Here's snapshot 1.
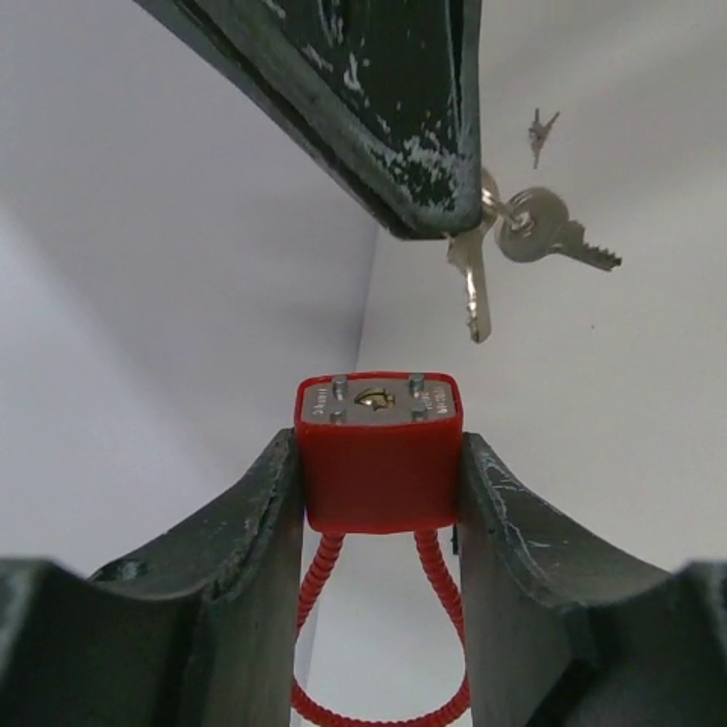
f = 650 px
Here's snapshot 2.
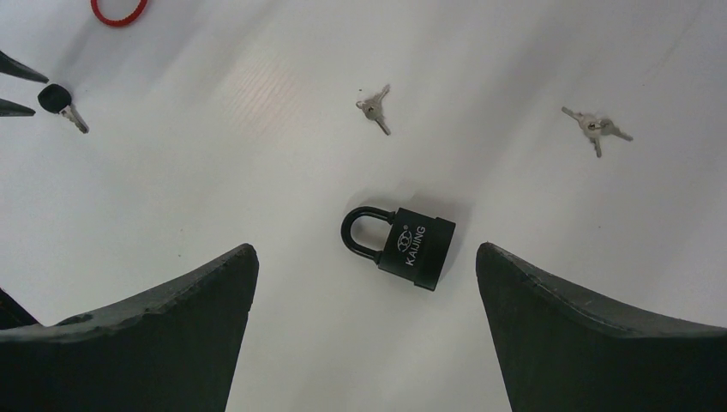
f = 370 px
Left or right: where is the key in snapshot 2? left
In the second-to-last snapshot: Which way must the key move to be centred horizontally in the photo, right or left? left
